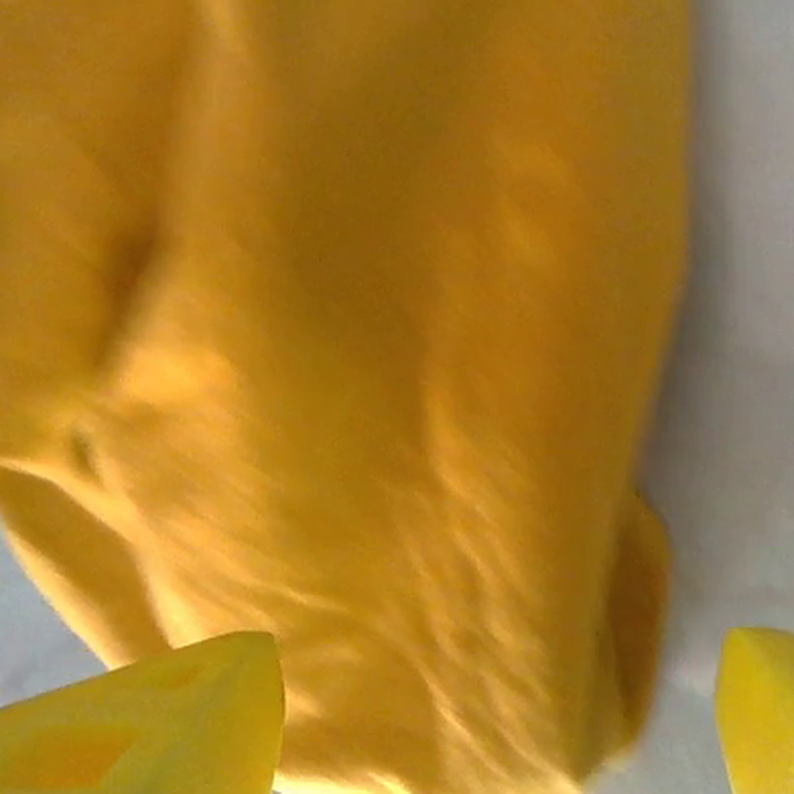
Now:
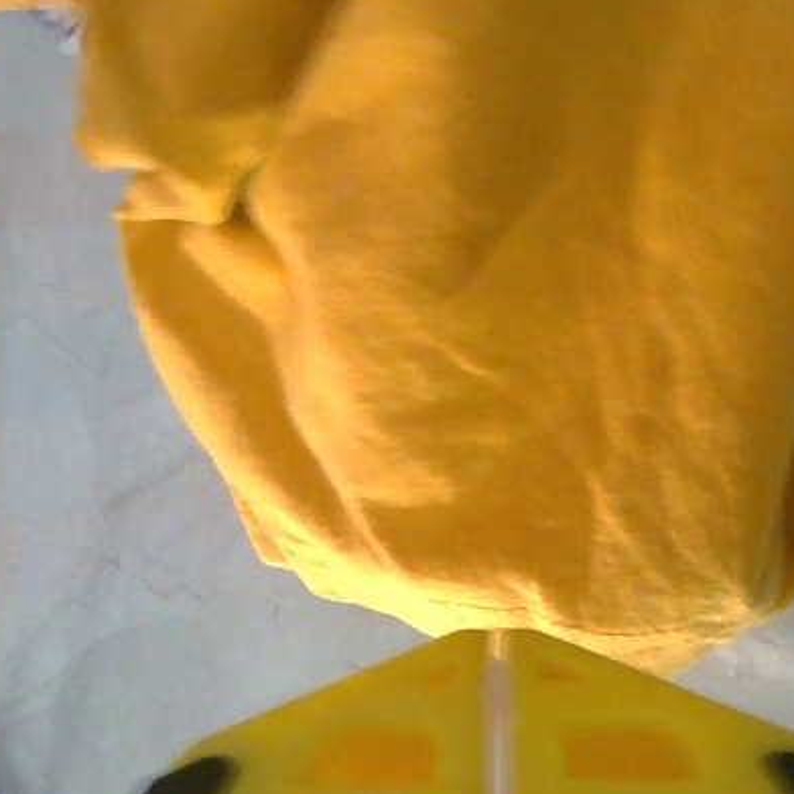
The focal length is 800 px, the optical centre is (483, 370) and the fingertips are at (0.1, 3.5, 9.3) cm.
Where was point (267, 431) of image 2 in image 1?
[139, 637]
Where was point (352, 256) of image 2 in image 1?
[183, 524]
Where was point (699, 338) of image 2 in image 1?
[499, 566]
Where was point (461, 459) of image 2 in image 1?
[316, 677]
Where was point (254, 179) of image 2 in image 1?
[89, 439]
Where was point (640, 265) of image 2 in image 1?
[444, 499]
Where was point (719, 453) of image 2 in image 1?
[529, 665]
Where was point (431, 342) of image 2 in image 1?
[269, 586]
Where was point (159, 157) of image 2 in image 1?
out of view
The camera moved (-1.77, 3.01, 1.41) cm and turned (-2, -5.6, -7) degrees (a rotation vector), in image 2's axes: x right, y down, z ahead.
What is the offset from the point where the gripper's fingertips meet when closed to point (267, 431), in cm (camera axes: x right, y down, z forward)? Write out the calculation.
Same point in image 1: (139, 637)
Lens distortion: small
Without the rotation = (139, 637) rotated by (2, 5.6, 7) degrees = (204, 560)
Shift in y = 560 − 431 = 129 px
Pixels from centre = 560 − 370 = 190 px
Depth = (focal length × move down − pixels from centre × move ahead) / shift = (800 × 3.01 − 190 × 1.41) / 129 = (2408 − 267.9) / 129 = 2140.1 / 129 = 16.6 cm
Right of the camera = (x − centre x) × depth / focal length = (267 − 483) × 16.6 / 800 = -4.5 cm
Down from the camera = (y − centre y) × depth / focal length = (431 − 370) × 16.6 / 800 = 1.3 cm
From the fingertips = (right, down, depth) − fingertips = (-4.5, 1.3, 16.6) − (0.1, 3.5, 9.3) = (-4.6, -2.2, 7.3) cm
Would the fingertips close on that exact spot? no
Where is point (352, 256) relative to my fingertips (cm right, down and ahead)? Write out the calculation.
Same point in image 1: (183, 524)
Lens distortion: small
Without the rotation = (183, 524) rotated by (2, 5.6, 7) degrees = (256, 459)
Shift in y = 459 − 256 = 203 px
Pixels from centre = 459 − 370 = 89 px
Depth = (focal length × move down − pixels from centre × move ahead) / shift = (800 × 3.01 − 89 × 1.41) / 203 = (2408 − 125.49) / 203 = 2282.51 / 203 = 11.2 cm
Right of the camera = (x − centre x) × depth / focal length = (352 − 483) × 11.2 / 800 = -1.8 cm
Down from the camera = (y − centre y) × depth / focal length = (256 − 370) × 11.2 / 800 = -1.6 cm
From the fingertips = (right, down, depth) − fingertips = (-1.8, -1.6, 11.2) − (0.1, 3.5, 9.3) = (-1.9, -5.1, 1.9) cm
Would the fingertips close on that exact spot? no
